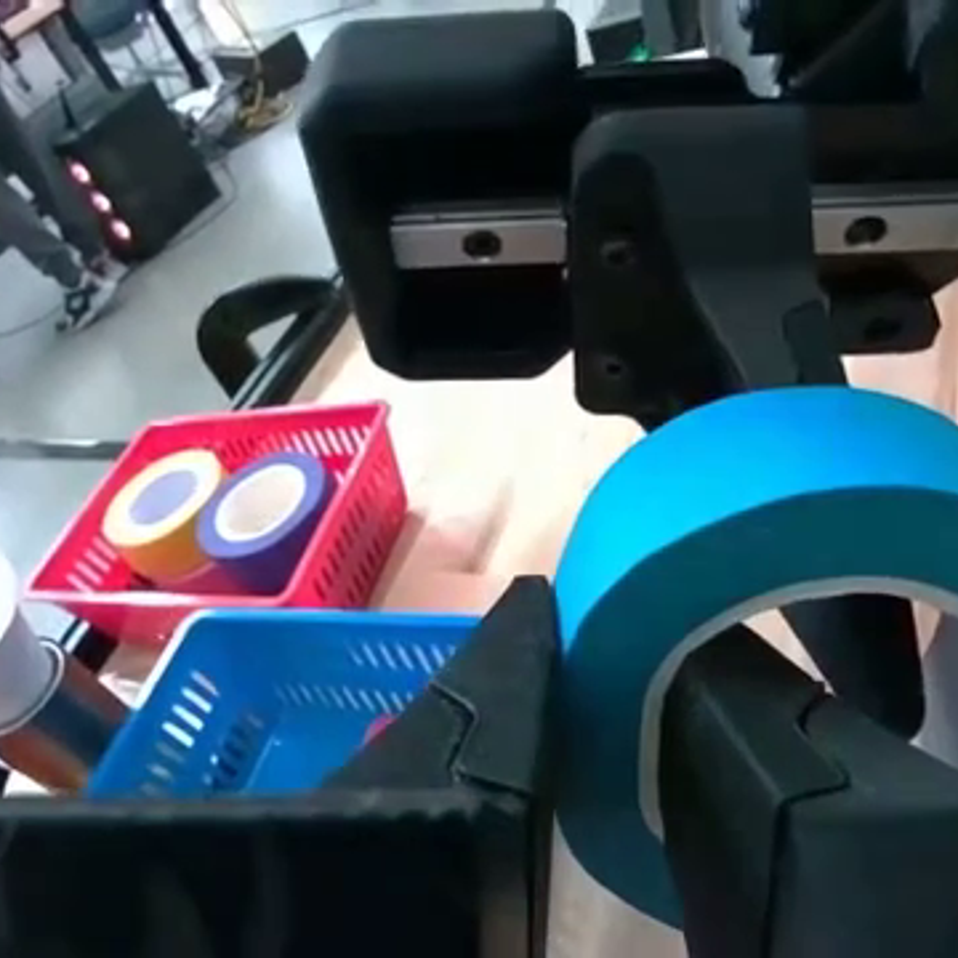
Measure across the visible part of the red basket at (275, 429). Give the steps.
Actual size ≈ 16.6 cm
Edges: (49, 555), (401, 485)
Size in pixels = √((401 − 49)² + (555 − 485)²) = 359 px
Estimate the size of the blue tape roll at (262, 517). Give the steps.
Actual size ≈ 6.1 cm
Edges: (229, 575), (295, 454)
Size in pixels = √((295 − 229)² + (575 − 454)²) = 138 px
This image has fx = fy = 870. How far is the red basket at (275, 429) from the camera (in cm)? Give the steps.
Distance = focal length × actual size ÷ size in pixels = 870 × 16.6 ÷ 359 = 40.2 cm
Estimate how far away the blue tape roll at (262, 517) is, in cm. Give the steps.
Distance = focal length × actual size ÷ size in pixels = 870 × 6.1 ÷ 138 = 38.5 cm
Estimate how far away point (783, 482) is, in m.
0.076
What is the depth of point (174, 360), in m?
2.622
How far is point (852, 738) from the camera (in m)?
0.067
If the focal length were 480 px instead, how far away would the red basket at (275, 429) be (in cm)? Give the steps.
Distance = focal length × actual size ÷ size in pixels = 480 × 16.6 ÷ 359 = 22.2 cm
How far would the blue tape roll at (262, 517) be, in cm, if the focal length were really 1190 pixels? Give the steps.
Distance = focal length × actual size ÷ size in pixels = 1190 × 6.1 ÷ 138 = 52.6 cm
